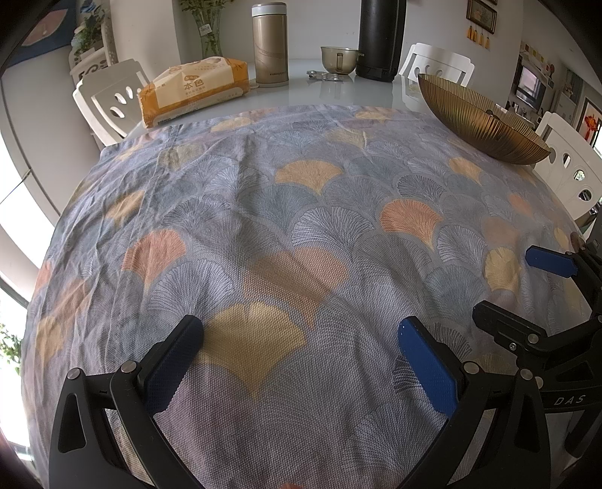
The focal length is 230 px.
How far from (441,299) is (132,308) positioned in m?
0.189

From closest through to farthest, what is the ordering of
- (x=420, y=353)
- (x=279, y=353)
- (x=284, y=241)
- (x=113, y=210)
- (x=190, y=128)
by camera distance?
1. (x=420, y=353)
2. (x=279, y=353)
3. (x=284, y=241)
4. (x=113, y=210)
5. (x=190, y=128)

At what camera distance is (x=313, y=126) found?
24.7 centimetres

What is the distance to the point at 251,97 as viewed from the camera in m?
0.340

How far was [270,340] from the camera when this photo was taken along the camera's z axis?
10.8cm

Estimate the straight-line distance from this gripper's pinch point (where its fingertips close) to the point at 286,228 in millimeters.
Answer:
55

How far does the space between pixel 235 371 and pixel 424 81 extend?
400 millimetres

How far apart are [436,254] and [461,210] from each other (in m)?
0.069

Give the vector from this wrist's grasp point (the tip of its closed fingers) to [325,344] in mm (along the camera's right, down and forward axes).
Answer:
(14, 11, -24)

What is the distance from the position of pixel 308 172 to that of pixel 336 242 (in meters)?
0.078

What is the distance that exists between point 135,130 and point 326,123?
1.105 feet

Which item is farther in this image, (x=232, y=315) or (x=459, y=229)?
(x=459, y=229)

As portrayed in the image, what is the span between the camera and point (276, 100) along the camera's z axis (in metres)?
0.325

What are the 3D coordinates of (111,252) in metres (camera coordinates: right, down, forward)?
(-0.148, 0.001, 0.140)

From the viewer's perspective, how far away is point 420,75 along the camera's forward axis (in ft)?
0.898

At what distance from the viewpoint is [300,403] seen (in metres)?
0.090

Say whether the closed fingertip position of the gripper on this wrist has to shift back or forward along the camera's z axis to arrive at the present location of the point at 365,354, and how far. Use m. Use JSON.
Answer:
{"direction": "back", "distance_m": 0.028}

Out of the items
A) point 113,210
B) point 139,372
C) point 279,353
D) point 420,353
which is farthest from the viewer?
point 113,210

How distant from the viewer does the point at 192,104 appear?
301mm

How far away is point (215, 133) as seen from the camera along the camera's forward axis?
0.782 feet

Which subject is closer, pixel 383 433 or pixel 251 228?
pixel 383 433

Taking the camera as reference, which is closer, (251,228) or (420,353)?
(420,353)

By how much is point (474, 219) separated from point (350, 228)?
0.400 ft

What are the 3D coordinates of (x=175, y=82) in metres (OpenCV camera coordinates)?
(-0.201, -0.277, 0.265)

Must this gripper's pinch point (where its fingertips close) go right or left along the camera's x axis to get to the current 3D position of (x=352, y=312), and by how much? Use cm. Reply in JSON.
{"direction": "right", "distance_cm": 2.9}

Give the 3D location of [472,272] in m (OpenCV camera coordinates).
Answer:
(0.122, 0.015, 0.129)

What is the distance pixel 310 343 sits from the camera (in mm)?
107
